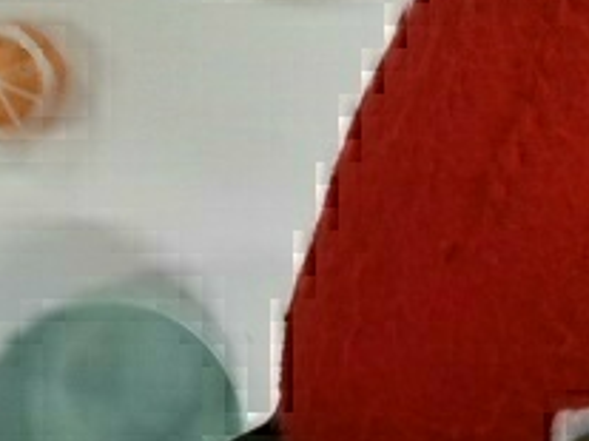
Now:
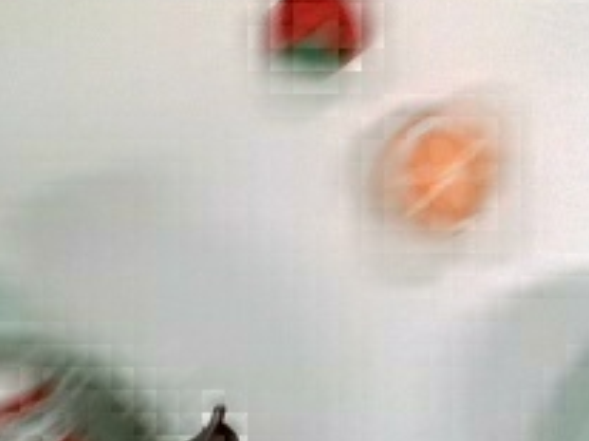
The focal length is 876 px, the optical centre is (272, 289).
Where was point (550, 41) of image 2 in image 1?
out of view
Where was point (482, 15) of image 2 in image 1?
out of view
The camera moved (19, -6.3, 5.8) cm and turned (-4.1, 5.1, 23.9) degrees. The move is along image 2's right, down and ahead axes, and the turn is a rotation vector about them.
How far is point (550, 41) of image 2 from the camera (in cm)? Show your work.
In image 1: out of view, so can't triangulate
Depth: about 39.4 cm
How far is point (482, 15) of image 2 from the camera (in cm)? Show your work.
In image 1: out of view, so can't triangulate
Depth: about 39.3 cm
